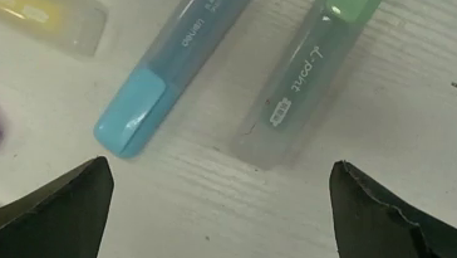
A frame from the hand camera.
Suppose the blue highlighter at (186, 40) is centered in the frame; which way should the camera turn to center the green highlighter at (334, 33) instead, left or right?
Right.
If I exchange the positions of the green highlighter at (334, 33) and the blue highlighter at (186, 40), which way does the green highlighter at (334, 33) travel in this photo, right or left?
Left.
